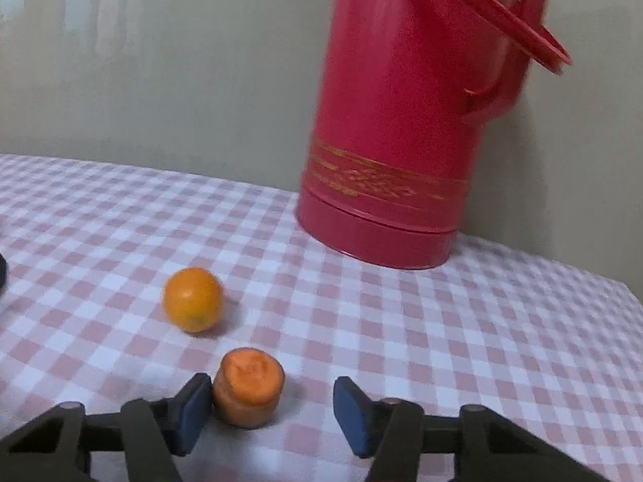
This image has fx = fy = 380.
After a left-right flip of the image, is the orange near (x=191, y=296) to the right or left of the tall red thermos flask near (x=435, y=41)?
Right.
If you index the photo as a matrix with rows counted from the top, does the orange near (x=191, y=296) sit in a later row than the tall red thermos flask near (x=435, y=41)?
Yes.
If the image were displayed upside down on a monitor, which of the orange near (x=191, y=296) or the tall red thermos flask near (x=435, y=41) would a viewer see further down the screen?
The tall red thermos flask.
